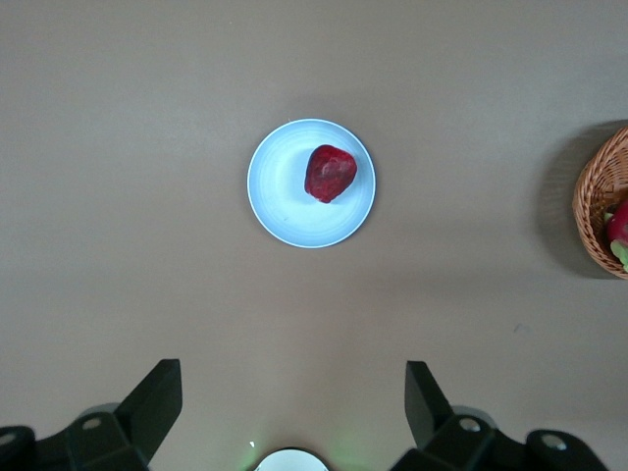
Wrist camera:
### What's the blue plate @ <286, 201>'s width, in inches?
About 7.9in.

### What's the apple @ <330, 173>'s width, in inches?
About 2.6in.

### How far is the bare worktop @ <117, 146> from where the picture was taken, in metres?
About 0.614m.

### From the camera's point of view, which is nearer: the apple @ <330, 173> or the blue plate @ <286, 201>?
The apple.

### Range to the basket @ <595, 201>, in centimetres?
About 56.8cm.

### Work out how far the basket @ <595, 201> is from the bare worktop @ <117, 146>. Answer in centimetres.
About 75.2cm.

